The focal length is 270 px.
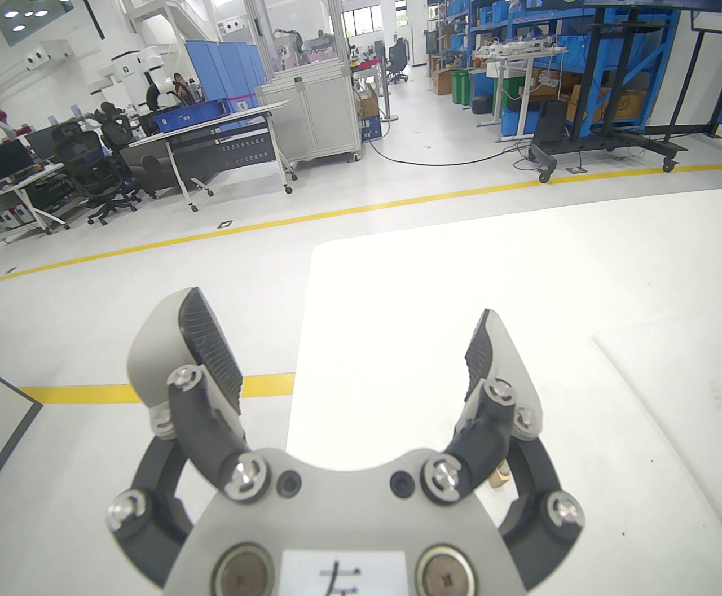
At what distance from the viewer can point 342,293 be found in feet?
1.359

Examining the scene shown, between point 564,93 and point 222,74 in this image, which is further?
point 222,74

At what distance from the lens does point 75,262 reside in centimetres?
242.8

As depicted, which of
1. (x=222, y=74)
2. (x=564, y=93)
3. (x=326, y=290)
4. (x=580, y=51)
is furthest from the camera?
(x=222, y=74)

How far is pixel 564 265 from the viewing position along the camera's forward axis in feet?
1.243

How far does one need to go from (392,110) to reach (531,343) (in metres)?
5.401

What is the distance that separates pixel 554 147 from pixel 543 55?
991 mm

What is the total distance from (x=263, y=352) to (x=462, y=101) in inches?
199.07

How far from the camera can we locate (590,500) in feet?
0.662

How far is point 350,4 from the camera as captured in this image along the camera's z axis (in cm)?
527.7

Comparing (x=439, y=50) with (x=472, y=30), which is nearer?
(x=472, y=30)

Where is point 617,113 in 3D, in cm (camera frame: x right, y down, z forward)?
(238.8, -165.6, 217.0)

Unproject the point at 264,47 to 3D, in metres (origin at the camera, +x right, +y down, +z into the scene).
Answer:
(-0.829, -2.383, 2.426)

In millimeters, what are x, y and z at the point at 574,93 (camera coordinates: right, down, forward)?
(1957, -1800, 2173)

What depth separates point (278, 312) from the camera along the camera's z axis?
1.452 meters

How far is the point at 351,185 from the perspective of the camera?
2495 mm

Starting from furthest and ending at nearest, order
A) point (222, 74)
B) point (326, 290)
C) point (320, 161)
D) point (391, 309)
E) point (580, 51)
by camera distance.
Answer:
point (222, 74) > point (320, 161) > point (580, 51) > point (326, 290) > point (391, 309)

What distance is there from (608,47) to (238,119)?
10.178ft

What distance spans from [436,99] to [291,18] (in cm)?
322.2

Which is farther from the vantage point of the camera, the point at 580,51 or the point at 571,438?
the point at 580,51

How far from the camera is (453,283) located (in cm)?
39.2

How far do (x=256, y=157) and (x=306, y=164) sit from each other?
0.698 meters

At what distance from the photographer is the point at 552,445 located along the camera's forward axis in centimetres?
23.5
